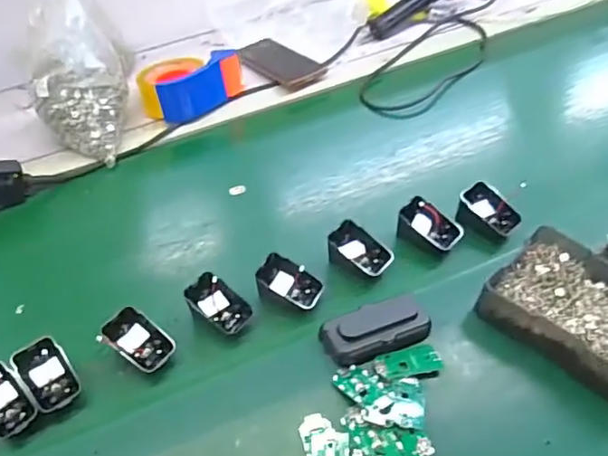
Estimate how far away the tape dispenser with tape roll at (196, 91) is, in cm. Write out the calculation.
Opposite edges: (141, 100), (242, 75)
Physical size ≈ 15.5 cm
Size in the image = √((242 - 141)² + (100 - 75)²) = 104 px
Focal length ≈ 540 px
Distance from the camera = focal length · physical size / size in the image = 540 · 15.5 / 104 = 80.5 cm
